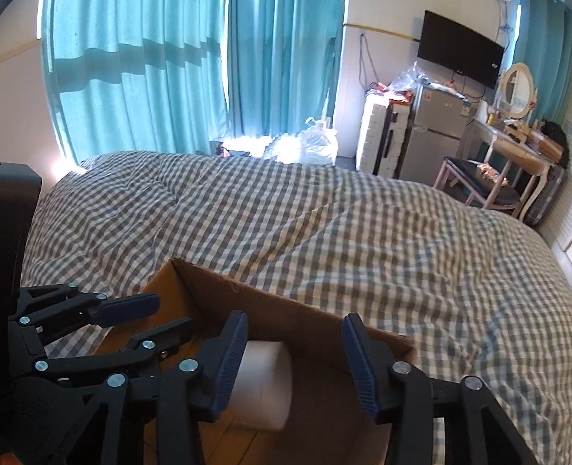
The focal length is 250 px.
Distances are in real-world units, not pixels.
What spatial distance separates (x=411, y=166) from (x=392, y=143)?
9.57 inches

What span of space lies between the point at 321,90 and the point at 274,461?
2.257m

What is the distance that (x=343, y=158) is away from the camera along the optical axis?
6.936ft

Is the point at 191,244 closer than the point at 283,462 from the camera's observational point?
No

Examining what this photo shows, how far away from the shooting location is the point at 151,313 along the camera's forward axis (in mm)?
165

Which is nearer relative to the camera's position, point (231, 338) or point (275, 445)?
point (231, 338)

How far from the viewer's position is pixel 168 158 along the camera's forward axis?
1.855 ft

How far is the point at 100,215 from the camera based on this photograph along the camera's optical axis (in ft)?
1.180

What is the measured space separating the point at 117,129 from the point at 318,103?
1.613 metres

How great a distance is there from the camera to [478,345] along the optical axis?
0.751ft

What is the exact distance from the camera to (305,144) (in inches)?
59.22

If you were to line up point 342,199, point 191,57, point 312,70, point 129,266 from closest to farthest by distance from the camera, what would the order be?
point 129,266
point 342,199
point 191,57
point 312,70

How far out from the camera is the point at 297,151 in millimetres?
1613

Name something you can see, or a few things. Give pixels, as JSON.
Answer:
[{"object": "white tape roll", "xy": [261, 388]}]

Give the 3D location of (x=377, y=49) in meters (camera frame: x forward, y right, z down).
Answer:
(1.473, 0.670, -1.421)

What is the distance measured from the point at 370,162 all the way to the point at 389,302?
5.308 feet

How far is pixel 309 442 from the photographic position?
17.4 cm

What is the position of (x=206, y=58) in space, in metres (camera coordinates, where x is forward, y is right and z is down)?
(1.441, -0.581, -1.268)
